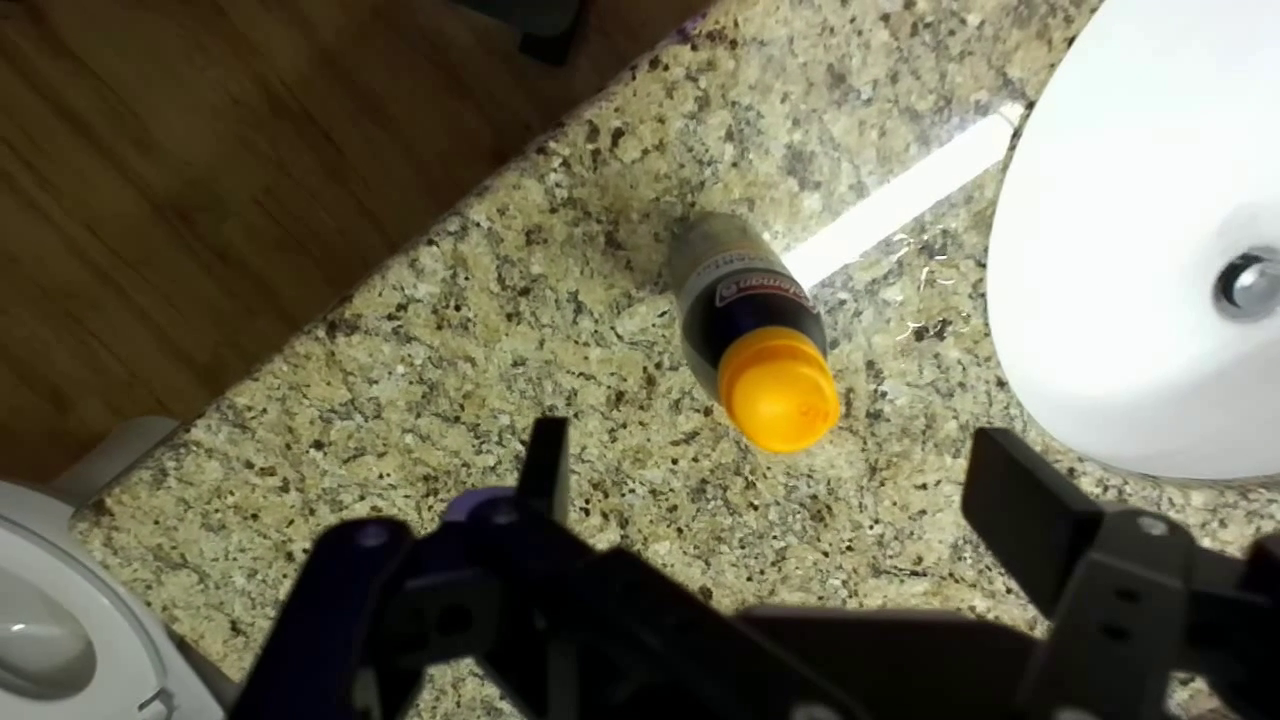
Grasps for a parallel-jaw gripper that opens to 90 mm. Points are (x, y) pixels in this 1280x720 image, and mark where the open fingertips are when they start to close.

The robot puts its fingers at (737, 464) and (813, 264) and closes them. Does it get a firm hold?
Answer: Yes

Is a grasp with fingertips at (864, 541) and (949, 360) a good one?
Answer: No

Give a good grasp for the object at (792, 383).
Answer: [[682, 386], [843, 318]]

